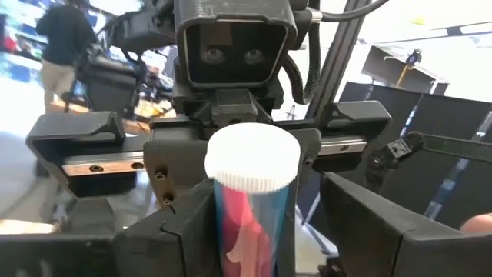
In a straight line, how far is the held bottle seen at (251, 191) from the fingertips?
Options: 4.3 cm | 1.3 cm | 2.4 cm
4.3 cm
